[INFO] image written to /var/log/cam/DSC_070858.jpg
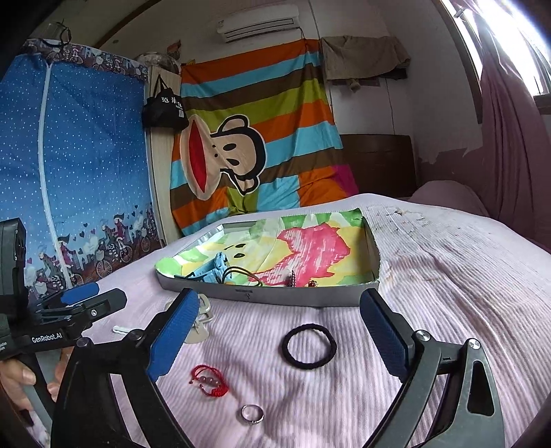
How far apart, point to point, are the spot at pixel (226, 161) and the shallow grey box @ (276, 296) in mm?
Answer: roughly 1378 mm
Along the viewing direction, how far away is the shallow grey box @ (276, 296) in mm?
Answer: Around 244 mm.
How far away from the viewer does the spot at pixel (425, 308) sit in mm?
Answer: It's 176 mm away.
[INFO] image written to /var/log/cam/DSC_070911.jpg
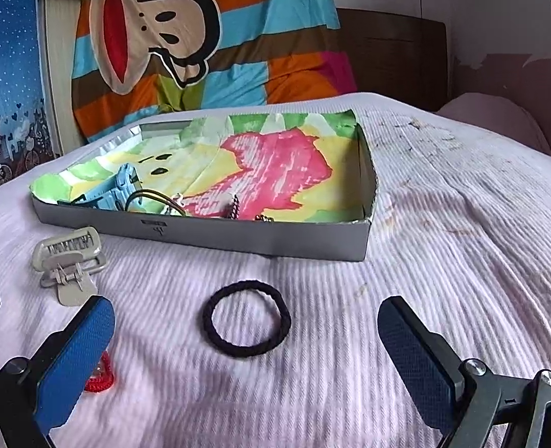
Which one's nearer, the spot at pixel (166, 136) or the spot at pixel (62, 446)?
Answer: The spot at pixel (62, 446) is the nearer one.
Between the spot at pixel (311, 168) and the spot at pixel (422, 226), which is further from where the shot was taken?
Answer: It's the spot at pixel (311, 168).
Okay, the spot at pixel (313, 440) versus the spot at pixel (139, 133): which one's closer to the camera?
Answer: The spot at pixel (313, 440).
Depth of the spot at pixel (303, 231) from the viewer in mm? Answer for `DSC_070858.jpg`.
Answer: That's 436 mm.
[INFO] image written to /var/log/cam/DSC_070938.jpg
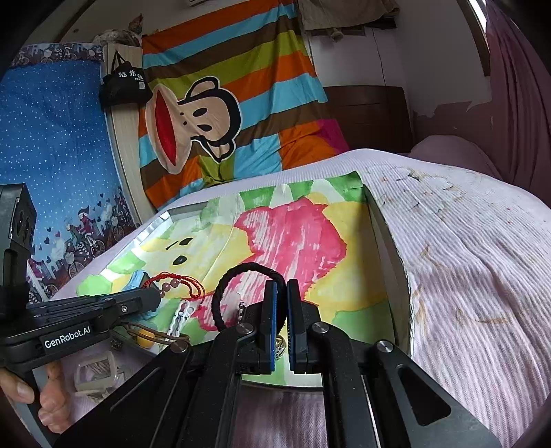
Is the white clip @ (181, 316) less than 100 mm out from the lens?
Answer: No.
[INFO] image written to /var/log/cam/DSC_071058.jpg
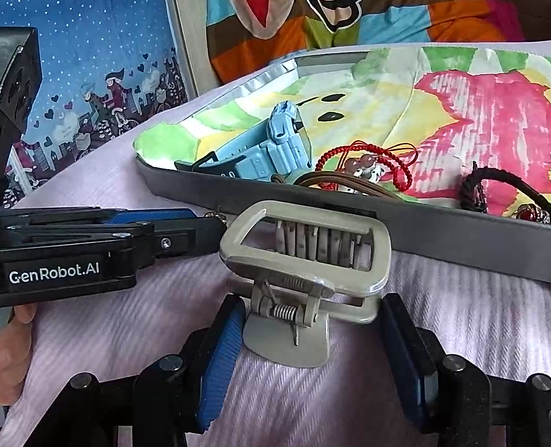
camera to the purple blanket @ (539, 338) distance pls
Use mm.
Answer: Close to 76 mm.
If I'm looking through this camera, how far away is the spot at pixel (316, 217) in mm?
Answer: 114 mm.
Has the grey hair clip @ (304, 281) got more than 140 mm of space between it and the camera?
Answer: No.
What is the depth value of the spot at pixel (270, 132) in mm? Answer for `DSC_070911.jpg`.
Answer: Its depth is about 410 mm.
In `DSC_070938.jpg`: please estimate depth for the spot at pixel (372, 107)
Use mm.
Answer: Around 1185 mm.
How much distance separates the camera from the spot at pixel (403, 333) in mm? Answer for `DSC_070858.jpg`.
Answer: Its depth is about 66 mm.
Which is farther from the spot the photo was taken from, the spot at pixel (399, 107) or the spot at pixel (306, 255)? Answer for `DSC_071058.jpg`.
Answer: The spot at pixel (399, 107) lies farther out.
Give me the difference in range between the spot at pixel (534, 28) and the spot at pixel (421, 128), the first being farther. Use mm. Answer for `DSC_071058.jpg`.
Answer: The gap is 611 mm.
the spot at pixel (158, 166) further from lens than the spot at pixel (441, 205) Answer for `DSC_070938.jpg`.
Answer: Yes.
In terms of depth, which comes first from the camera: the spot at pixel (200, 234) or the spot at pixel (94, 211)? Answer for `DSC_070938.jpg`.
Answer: The spot at pixel (200, 234), it seems.
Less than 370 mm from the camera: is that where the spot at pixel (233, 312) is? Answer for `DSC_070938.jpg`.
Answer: Yes.
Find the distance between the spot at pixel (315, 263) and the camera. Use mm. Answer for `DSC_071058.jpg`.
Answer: Depth: 97 mm.
